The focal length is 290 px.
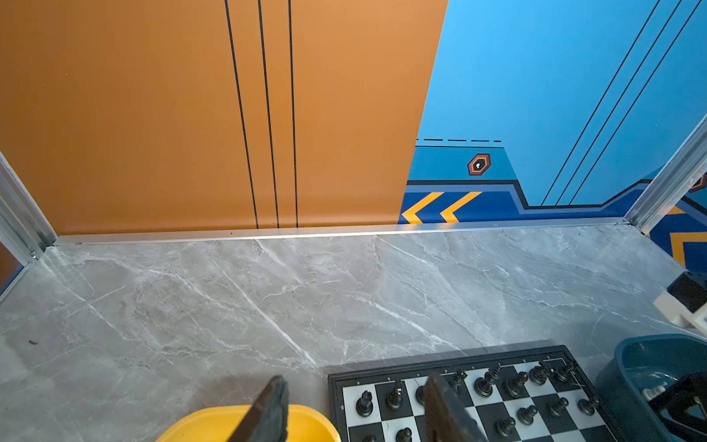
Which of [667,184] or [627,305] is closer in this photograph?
[627,305]

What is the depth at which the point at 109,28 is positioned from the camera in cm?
34.7

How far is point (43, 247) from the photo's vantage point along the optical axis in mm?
477

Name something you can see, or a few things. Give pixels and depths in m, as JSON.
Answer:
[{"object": "yellow tray", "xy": [201, 424], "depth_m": 0.259}]

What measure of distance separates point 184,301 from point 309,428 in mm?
249

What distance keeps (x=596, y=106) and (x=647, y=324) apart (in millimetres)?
346

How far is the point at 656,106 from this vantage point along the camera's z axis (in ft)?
1.742

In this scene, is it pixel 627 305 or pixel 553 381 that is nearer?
pixel 553 381

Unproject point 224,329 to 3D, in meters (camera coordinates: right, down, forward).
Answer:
(-0.168, 0.132, 0.383)

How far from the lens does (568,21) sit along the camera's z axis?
1.382 feet

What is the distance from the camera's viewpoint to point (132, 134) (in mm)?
422

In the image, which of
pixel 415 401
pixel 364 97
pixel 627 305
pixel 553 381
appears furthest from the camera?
pixel 627 305

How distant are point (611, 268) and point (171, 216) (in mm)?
796

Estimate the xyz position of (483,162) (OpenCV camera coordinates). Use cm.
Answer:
(24.3, -10.2, 54.8)

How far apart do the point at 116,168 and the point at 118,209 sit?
77 mm

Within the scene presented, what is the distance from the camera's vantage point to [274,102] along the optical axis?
425mm

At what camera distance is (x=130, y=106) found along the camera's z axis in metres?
0.400

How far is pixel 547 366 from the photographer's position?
35.0 centimetres
